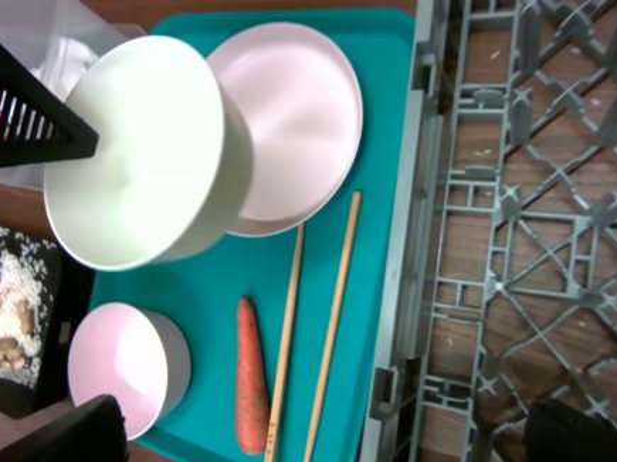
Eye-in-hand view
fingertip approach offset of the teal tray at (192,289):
12.1 inches
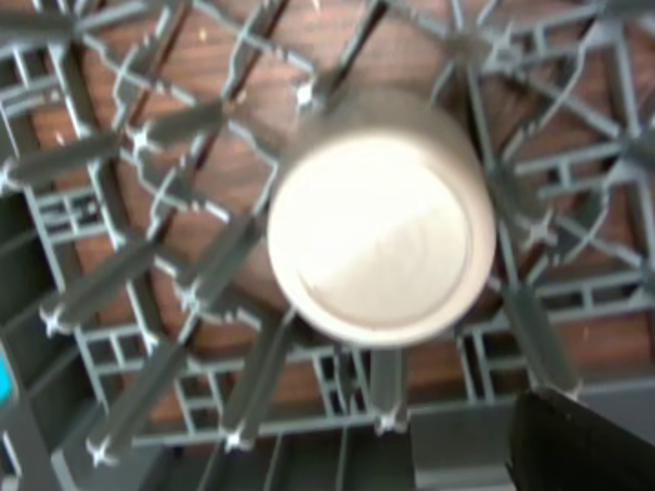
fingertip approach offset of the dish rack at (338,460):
4.5 inches
